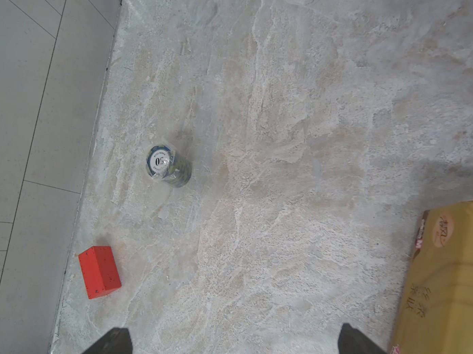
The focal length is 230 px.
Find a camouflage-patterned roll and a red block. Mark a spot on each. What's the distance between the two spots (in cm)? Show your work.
Camouflage-patterned roll: pixel (168, 167), depth: about 25.8 cm
Red block: pixel (96, 258), depth: about 29.0 cm
Gap in the image plane: about 14.5 cm
Depth gap = 29.0 - 25.8 = 3.2 cm
Total distance = sqrt(gap in the image plane^2 + depth gap^2) = sqrt(14.5^2 + 3.2^2) = 14.8 cm
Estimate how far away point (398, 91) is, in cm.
24.2
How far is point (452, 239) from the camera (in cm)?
16.9
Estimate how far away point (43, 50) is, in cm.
32.4
